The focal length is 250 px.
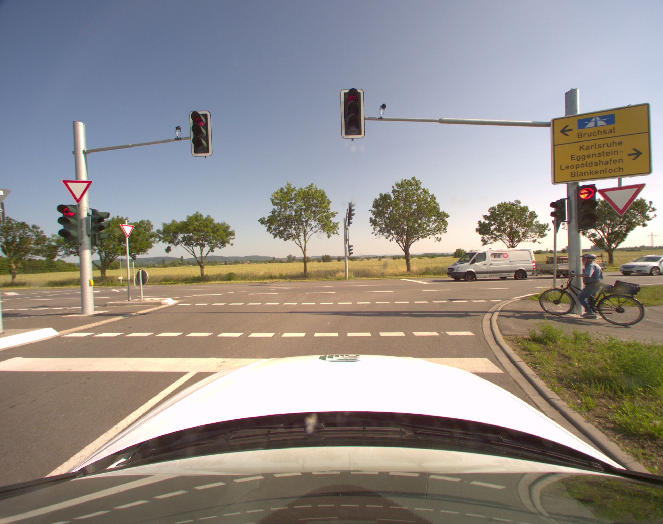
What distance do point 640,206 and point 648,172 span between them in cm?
3993

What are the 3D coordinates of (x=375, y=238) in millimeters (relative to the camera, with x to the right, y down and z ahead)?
(5487, -2965, 34509)

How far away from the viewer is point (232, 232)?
36.2 metres

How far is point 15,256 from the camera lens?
36.2m

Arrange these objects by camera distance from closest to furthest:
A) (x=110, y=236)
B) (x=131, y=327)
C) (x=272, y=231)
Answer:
(x=131, y=327) < (x=110, y=236) < (x=272, y=231)

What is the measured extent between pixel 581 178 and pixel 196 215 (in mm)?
35520

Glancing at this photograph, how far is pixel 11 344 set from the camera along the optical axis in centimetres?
482

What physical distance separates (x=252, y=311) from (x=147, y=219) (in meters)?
40.9

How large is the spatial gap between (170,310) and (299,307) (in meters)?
4.36

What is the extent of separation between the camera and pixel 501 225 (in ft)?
108

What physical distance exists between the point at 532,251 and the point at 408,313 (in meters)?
16.2

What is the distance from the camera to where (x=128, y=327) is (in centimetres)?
614

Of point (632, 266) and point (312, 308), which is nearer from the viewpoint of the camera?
point (312, 308)

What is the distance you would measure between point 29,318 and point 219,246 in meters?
31.1

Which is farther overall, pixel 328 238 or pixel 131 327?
pixel 328 238

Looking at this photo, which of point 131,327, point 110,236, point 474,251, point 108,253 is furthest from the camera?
point 108,253

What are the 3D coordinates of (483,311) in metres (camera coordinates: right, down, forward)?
(4.26, 1.45, 7.19)

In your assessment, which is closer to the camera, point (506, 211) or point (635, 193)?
point (635, 193)

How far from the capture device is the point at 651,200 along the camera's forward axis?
106ft

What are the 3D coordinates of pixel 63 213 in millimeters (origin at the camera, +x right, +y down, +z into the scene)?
(-8220, -1413, 7482)

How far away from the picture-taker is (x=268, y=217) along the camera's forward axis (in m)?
32.1

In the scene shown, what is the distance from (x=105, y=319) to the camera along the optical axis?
6914 mm

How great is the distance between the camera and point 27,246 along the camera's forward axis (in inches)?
1472
